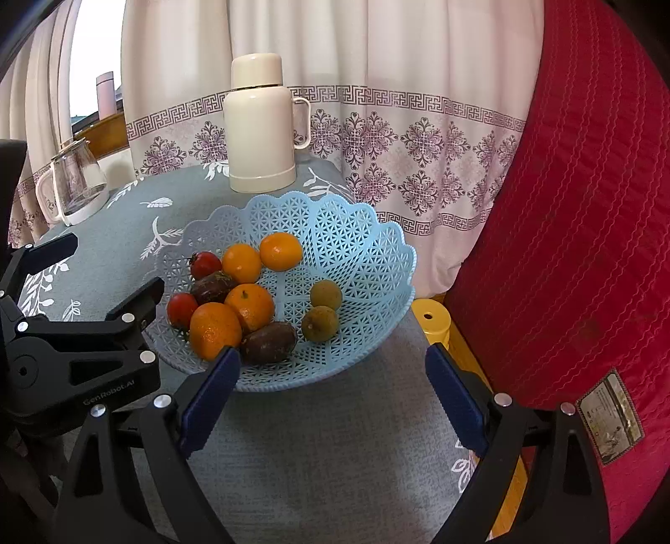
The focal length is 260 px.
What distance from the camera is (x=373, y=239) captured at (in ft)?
0.759

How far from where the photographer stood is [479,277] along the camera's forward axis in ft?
3.056

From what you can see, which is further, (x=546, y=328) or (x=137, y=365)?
(x=546, y=328)

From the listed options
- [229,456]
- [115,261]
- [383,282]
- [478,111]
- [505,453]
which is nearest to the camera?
[505,453]

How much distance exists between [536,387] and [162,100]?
1420mm

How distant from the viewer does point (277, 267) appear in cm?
24.0

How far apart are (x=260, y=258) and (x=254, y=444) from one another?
16.0 centimetres

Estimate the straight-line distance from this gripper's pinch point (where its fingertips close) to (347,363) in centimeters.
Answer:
1.2

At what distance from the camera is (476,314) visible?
3.096 feet

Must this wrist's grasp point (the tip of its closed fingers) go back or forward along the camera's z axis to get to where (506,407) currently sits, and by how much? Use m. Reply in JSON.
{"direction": "back", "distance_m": 0.068}

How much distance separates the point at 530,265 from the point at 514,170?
36.9 centimetres

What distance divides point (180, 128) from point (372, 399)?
2.398 feet

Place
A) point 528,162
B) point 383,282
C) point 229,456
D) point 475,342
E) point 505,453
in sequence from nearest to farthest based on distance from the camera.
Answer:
point 505,453, point 229,456, point 383,282, point 528,162, point 475,342

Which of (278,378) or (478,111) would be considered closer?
(278,378)

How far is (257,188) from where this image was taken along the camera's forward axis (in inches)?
15.99

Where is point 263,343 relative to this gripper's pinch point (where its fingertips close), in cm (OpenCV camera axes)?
(-4.4, 0.5, 2.3)

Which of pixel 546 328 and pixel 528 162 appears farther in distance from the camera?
pixel 528 162

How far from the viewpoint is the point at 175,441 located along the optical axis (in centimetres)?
5.1

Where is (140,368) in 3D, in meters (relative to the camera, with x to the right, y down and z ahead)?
(-0.078, 0.037, 0.077)

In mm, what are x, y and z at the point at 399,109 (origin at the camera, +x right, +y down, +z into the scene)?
(188, -467, 600)

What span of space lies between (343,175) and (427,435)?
0.631m

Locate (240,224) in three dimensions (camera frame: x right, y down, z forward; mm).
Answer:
(-98, -54, 260)

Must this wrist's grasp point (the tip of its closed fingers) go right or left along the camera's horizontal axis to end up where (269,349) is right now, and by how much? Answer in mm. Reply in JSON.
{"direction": "left", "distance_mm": 40}

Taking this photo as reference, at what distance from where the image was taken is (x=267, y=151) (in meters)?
0.378

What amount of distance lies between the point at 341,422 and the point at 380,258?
0.137 meters

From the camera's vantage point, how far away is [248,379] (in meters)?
0.131

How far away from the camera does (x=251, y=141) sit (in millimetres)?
360
